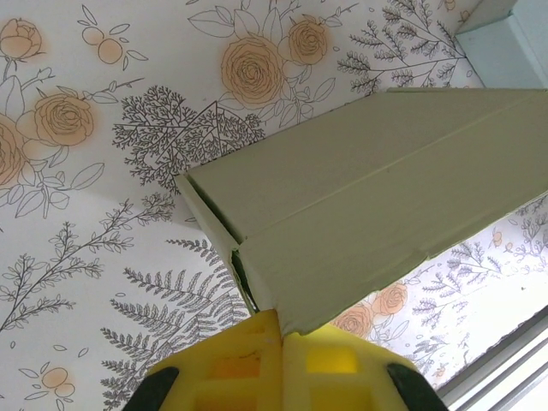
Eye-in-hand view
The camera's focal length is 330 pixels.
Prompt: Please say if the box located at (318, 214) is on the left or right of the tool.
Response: Easy: right.

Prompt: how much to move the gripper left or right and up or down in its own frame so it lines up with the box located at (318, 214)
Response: It's 1.2 cm to the right and 2.1 cm up.

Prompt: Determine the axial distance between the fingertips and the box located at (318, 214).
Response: About 3.0 cm.

